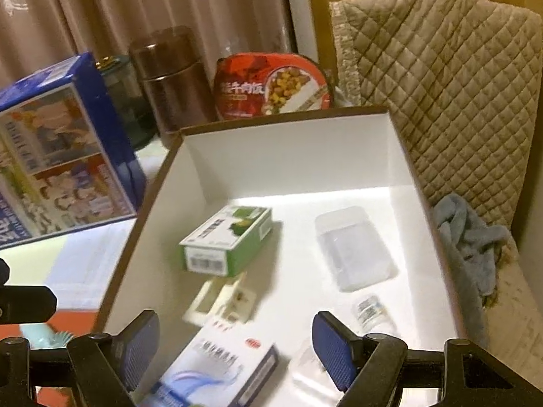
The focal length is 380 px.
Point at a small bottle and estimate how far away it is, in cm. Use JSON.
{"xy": [167, 63], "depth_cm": 53.4}
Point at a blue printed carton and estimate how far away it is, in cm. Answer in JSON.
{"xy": [41, 159], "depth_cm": 44.2}
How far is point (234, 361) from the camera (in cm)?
29.4
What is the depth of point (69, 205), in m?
0.500
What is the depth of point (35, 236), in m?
0.535
